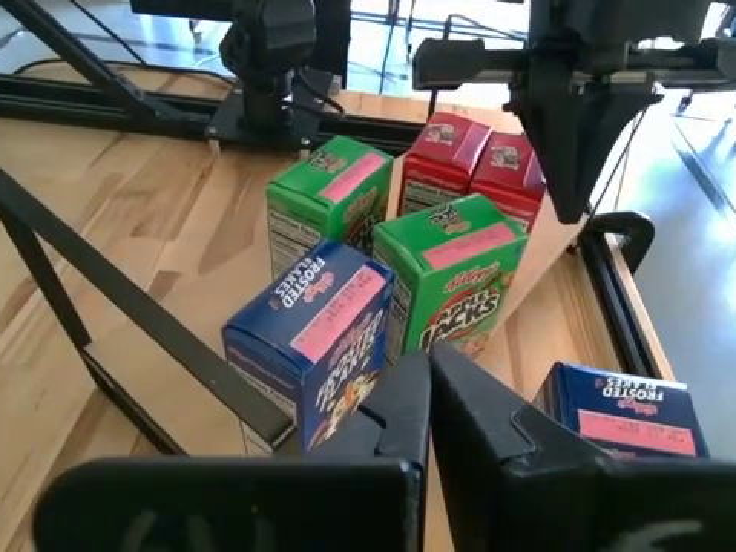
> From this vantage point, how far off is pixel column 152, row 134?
23.8 in
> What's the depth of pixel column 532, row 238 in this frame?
17.8 in
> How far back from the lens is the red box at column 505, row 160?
12.1 in
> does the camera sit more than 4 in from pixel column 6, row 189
yes
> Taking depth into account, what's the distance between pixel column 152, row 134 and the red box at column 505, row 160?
18.3 in
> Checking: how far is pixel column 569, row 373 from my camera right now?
9.9 in
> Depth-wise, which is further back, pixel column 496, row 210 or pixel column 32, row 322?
pixel column 32, row 322
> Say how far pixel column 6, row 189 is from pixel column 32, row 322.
8.2 in
